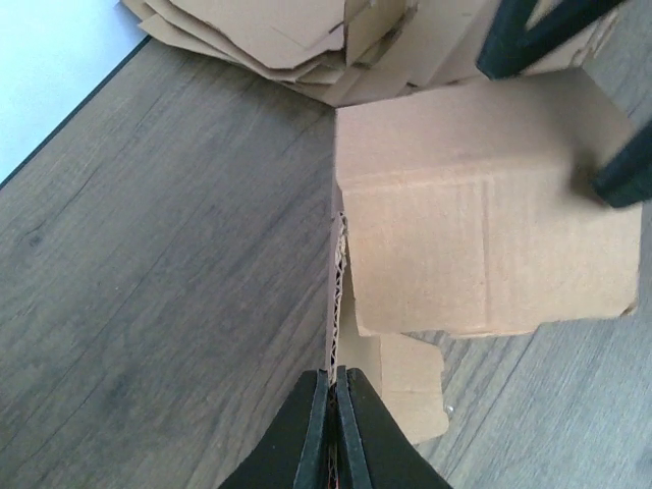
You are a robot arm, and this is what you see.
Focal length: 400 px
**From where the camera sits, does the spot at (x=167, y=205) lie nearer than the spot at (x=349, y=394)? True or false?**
false

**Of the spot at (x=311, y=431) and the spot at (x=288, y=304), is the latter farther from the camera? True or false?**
true

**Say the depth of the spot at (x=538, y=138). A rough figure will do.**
0.12 m

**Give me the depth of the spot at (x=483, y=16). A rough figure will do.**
0.39 m

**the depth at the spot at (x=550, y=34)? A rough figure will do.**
0.14 m

